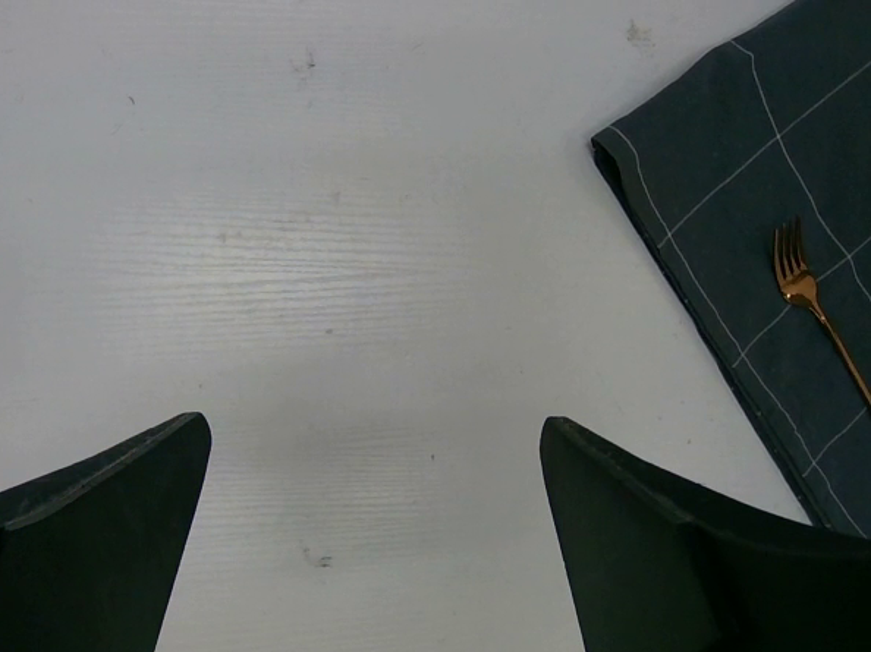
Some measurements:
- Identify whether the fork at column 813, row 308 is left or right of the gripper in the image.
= right
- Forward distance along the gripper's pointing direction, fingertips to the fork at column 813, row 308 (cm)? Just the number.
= 16.8
